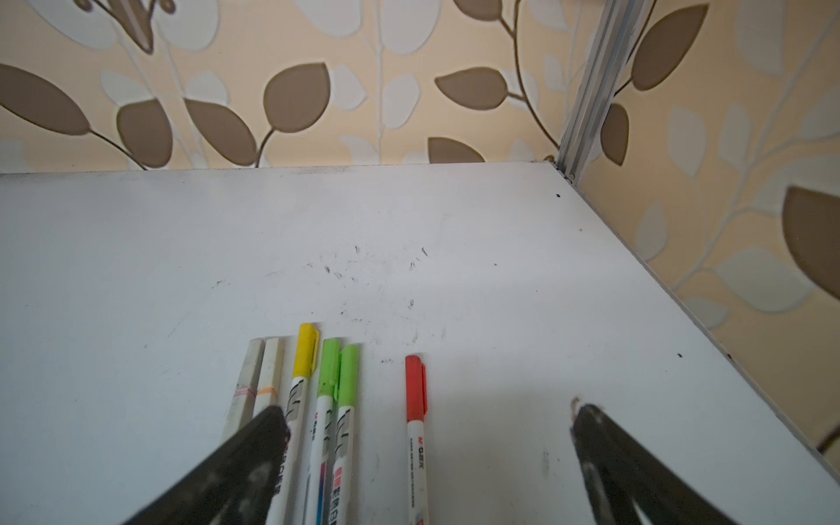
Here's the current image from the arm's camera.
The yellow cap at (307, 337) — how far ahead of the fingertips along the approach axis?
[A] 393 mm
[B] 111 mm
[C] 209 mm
[B] 111 mm
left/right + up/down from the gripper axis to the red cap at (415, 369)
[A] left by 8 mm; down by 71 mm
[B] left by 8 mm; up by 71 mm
[A] left by 8 mm; down by 71 mm
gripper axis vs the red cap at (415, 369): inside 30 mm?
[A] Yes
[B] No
[B] No
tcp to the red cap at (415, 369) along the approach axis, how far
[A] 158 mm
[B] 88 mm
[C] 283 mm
[B] 88 mm
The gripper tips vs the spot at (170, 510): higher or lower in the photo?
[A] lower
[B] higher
[B] higher
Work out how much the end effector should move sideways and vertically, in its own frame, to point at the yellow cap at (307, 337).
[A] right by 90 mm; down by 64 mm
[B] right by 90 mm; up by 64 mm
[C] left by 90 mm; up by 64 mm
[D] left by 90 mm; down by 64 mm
[D] left by 90 mm; down by 64 mm
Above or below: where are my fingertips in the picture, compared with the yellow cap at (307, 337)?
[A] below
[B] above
[A] below
